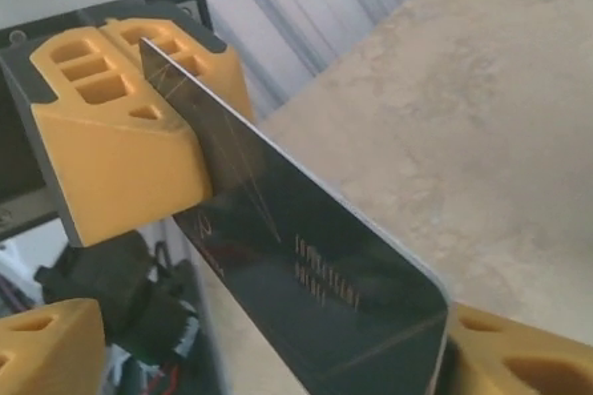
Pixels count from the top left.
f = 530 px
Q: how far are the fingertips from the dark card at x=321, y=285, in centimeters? roughly 2.2 cm
